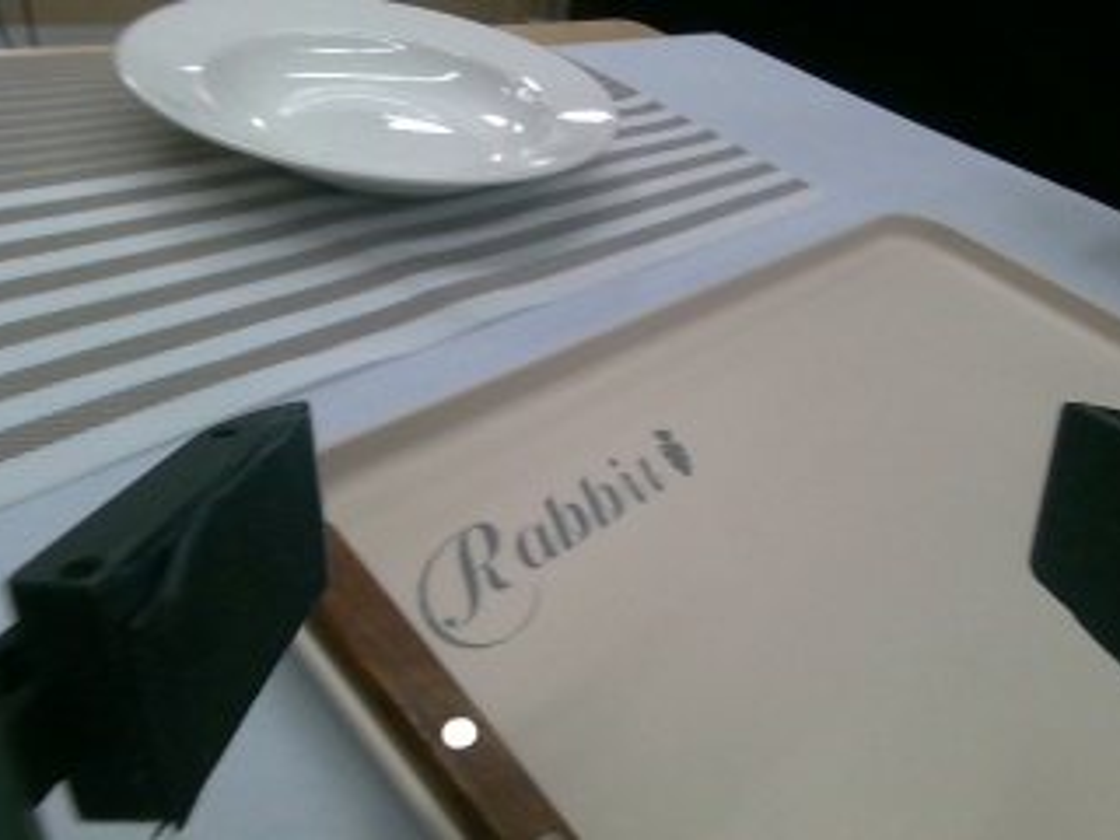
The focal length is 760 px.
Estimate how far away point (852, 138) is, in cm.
52.7
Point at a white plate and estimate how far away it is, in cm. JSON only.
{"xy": [390, 96], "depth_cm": 39.0}
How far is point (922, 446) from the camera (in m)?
0.272
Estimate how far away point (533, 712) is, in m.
0.167
